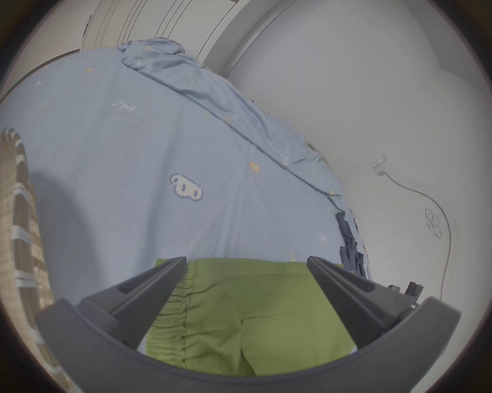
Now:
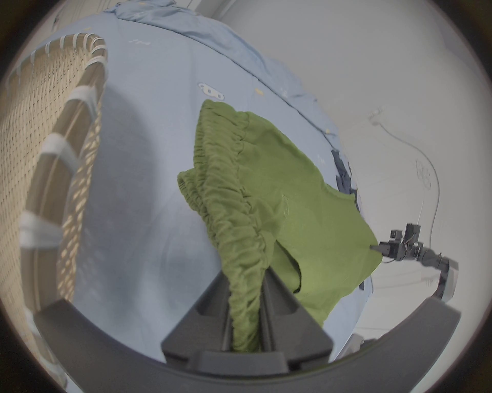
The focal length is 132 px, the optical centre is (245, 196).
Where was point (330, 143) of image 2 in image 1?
[335, 205]
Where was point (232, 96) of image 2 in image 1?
[214, 187]
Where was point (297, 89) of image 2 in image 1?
[299, 152]
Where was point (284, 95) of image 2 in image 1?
[285, 163]
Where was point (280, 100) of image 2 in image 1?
[280, 169]
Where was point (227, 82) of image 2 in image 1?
[213, 163]
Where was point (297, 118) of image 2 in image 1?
[298, 188]
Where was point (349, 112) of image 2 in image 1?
[353, 164]
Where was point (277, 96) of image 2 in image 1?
[277, 165]
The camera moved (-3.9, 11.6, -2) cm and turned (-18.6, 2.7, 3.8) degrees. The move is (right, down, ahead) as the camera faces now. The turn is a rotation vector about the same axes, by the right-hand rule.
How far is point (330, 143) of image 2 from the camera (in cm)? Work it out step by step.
Same point in image 1: (335, 205)
Lens distortion: too large to triangulate
Estimated depth ~ 67.2 cm
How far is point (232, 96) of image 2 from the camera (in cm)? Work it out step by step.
Same point in image 1: (214, 187)
Lens distortion: too large to triangulate
Estimated depth ~ 22.0 cm
